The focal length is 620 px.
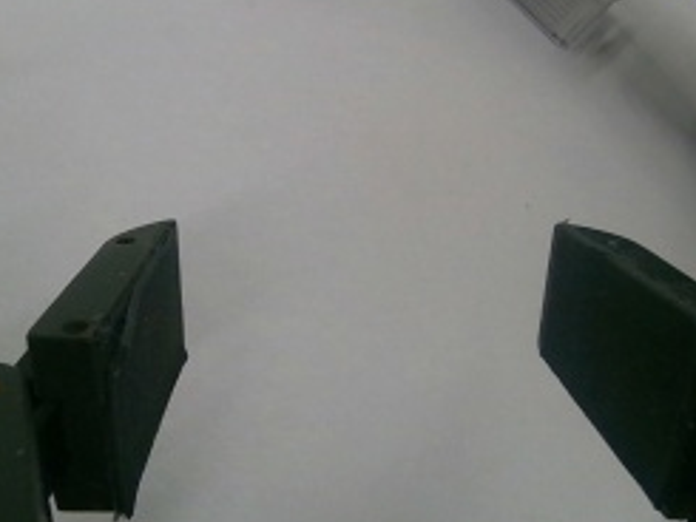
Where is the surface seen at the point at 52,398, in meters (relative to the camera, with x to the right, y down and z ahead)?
(-0.034, 0.016, 0.069)

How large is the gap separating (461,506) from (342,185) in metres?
0.11

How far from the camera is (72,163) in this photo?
17.0 cm

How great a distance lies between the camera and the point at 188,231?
179 mm

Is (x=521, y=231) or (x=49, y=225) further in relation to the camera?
(x=521, y=231)

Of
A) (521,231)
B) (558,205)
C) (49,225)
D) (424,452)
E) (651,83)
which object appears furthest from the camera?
(651,83)

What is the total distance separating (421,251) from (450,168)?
47 millimetres

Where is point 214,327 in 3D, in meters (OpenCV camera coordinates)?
(-0.037, 0.019, 0.169)

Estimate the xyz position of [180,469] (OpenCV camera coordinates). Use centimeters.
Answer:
(-4.1, 5.1, 14.7)

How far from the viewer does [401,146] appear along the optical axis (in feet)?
0.81

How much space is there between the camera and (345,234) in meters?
0.21

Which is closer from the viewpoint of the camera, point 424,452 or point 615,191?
point 424,452

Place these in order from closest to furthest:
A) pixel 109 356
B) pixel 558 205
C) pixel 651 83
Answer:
1. pixel 109 356
2. pixel 558 205
3. pixel 651 83

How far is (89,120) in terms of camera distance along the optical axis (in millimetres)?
180

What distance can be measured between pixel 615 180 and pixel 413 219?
13.8cm

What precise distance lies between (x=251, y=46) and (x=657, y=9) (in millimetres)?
351

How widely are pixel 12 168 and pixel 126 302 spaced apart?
0.353ft

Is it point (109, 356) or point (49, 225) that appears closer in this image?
point (109, 356)

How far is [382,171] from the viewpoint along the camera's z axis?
0.23m

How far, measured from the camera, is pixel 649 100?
37.4 cm

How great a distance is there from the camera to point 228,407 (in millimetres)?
161

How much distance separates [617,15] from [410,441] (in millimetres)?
349

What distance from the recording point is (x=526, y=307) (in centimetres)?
23.7
